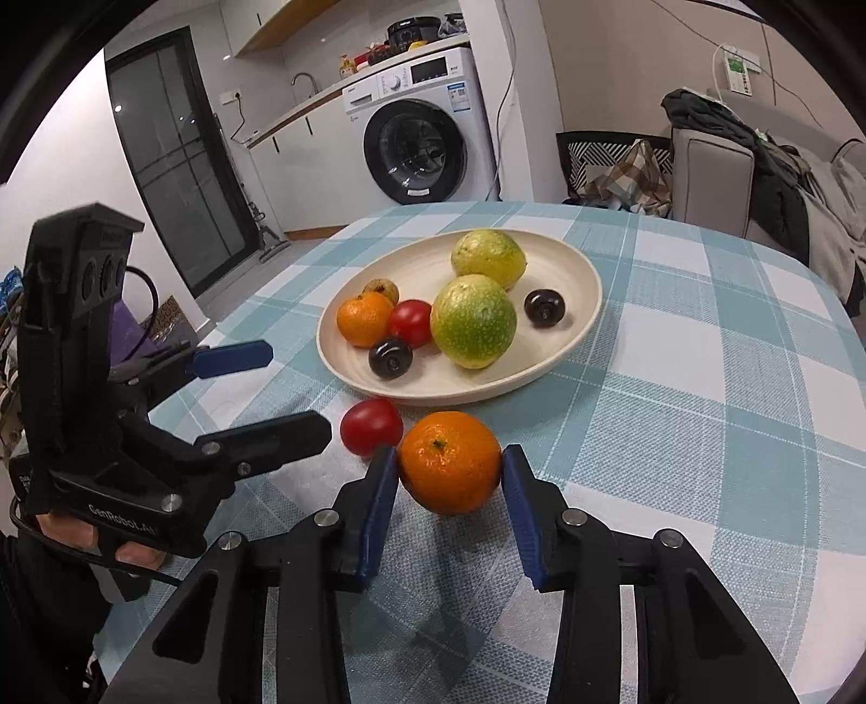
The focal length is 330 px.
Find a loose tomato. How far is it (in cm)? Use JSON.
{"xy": [371, 425], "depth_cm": 15.2}
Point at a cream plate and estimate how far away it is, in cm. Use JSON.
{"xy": [573, 270], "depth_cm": 22.2}
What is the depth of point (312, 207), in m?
1.74
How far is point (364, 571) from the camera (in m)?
0.07
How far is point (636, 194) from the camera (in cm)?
105.1
